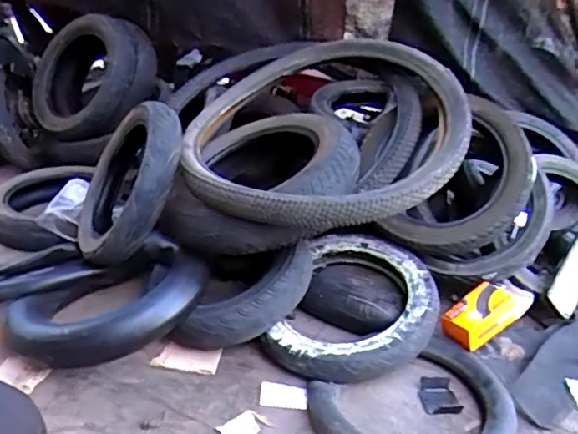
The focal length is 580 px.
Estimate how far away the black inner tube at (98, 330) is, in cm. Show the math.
Edges: (5, 338), (208, 281)
Physical span ≈ 39.9 cm
Span in the image = √((208 − 5)² + (338 − 281)²) = 211 px
Distance = focal length × physical span ÷ span in the image = 580 × 39.9 ÷ 211 = 109.7 cm
